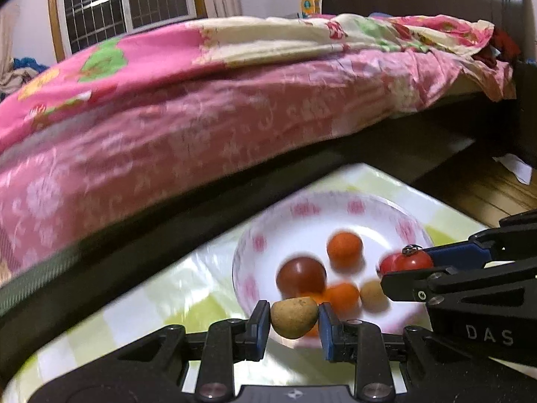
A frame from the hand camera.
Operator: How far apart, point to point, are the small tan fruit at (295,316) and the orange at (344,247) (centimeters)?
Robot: Approximately 12.0 centimeters
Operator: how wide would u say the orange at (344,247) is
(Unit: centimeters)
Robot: Approximately 3.3 centimeters
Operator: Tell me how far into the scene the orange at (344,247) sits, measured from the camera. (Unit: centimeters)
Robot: Approximately 24.3 centimeters
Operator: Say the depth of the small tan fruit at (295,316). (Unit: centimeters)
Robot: Approximately 13.7 centimeters
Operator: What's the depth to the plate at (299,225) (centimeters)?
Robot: Approximately 29.1 centimeters
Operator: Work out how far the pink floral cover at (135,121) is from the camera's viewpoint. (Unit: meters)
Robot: Approximately 0.219 meters
